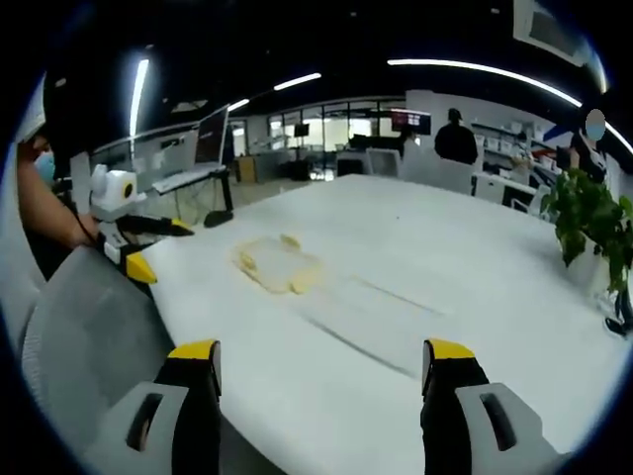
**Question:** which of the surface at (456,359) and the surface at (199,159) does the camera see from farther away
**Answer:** The surface at (199,159).

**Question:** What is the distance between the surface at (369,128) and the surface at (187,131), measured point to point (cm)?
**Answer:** 488.0 cm.

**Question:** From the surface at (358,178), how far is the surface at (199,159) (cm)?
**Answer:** 84.8 cm.

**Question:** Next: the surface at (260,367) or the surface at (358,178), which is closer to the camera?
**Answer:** The surface at (260,367).

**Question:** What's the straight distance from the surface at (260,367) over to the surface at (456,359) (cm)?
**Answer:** 19.8 cm.

